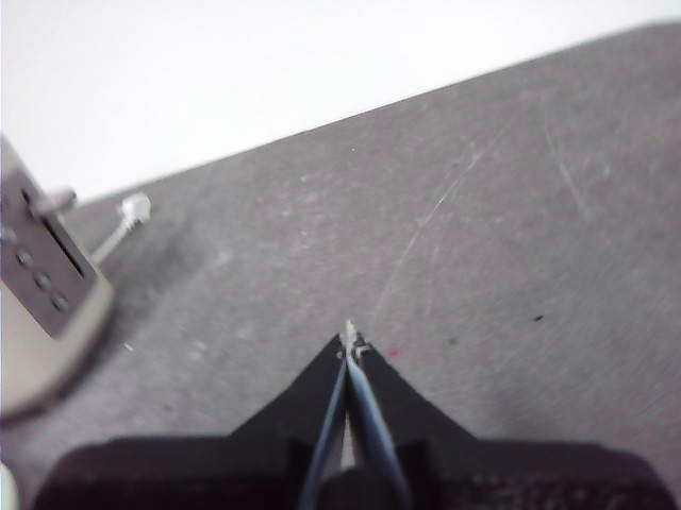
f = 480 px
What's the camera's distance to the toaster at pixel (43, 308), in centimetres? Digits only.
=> 35.4
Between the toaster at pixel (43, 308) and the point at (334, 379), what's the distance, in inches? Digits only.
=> 13.3
